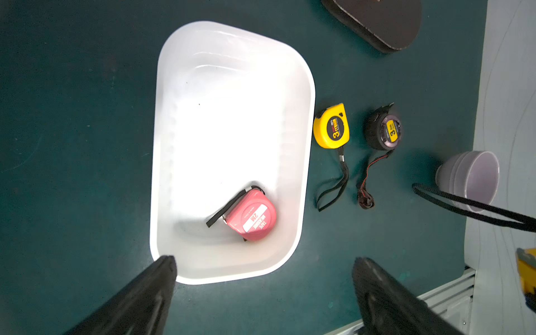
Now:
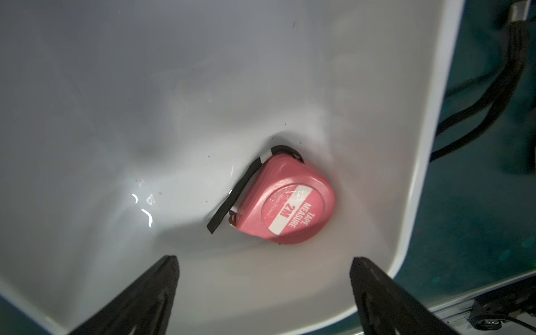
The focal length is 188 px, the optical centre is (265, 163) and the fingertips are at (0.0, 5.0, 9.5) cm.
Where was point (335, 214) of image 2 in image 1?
[276, 225]
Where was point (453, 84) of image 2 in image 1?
[325, 178]
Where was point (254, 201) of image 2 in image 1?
[239, 208]
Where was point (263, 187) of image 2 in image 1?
[245, 202]
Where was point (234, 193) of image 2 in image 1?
[227, 206]
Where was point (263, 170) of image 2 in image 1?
[246, 195]
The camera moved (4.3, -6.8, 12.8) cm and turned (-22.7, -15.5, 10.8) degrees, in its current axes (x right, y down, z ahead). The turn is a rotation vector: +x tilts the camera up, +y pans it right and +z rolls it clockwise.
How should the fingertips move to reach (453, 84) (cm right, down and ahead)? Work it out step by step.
Match in image 1: (325, 178)
Lens distortion: small
Without the rotation = (325, 178) rotated by (22.7, 15.5, -10.8) degrees = (389, 78)
Parallax in x = 389 − 453 = -64 px
Pixels from centre = 389 − 265 = 124 px
Depth = (focal length × move right − pixels from centre × move ahead) / parallax = (188 × 4.3 − 124 × 12.8) / (-64) = (808.4 − 1587.2) / (-64) = -778.8 / (-64) = 12.2 cm
Right of the camera ≈ 12.3 cm
Down from the camera ≈ -4.8 cm
Offset = (right, down, depth) − fingertips = (12.3, -4.8, 12.2) − (0.0, 5.0, 9.5) = (12.3, -9.8, 2.7) cm
Between the fingers? no
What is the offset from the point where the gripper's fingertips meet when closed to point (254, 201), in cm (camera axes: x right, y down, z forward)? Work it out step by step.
Match in image 1: (239, 208)
Lens distortion: small
Without the rotation = (239, 208) rotated by (22.7, 15.5, -10.8) degrees = (292, 132)
Parallax in y = 132 − 201 = -69 px
Pixels from centre = 132 − 163 = -31 px
Depth = (focal length × move down − pixels from centre × move ahead) / parallax = (188 × (-6.8) − (-31) × 12.8) / (-69) = (-1278.4 − (-396.8)) / (-69) = -881.6 / (-69) = 12.8 cm
Right of the camera ≈ -0.7 cm
Down from the camera ≈ 2.4 cm
Offset = (right, down, depth) − fingertips = (-0.7, 2.4, 12.8) − (0.0, 5.0, 9.5) = (-0.7, -2.6, 3.3) cm
Between the fingers? no
